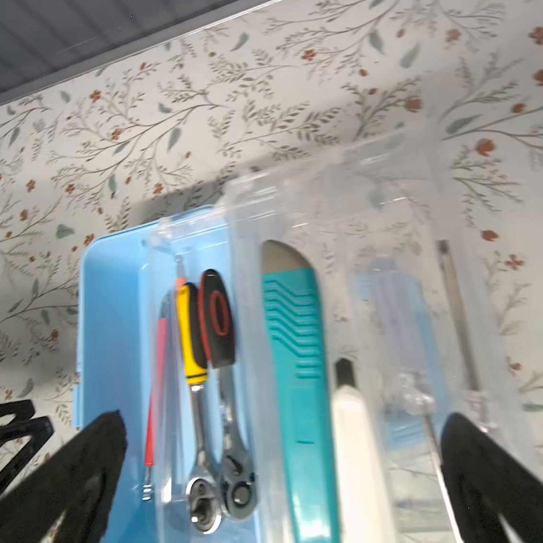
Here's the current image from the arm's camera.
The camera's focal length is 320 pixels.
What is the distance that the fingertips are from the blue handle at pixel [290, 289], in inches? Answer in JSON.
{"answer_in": 3.6}
